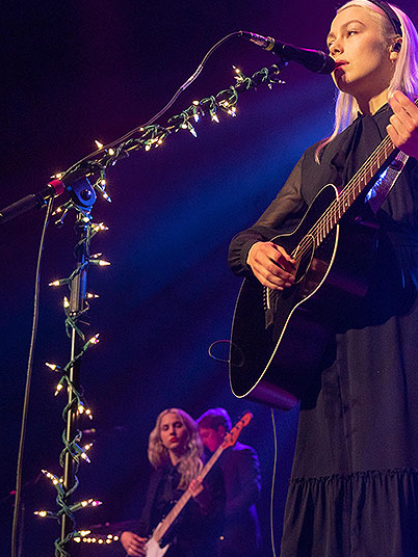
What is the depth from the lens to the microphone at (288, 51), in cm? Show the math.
Opposite edges: (241, 36), (335, 62)
Physical size across the line of sight ≈ 26.0 cm
Size in pixels = sqrt((335 - 241)^2 + (62 - 36)^2) = 98 px
Focal length ≈ 880 px
Distance from the camera = focal length * physical size / size in pixels = 880 * 26.0 / 98 = 233.5 cm
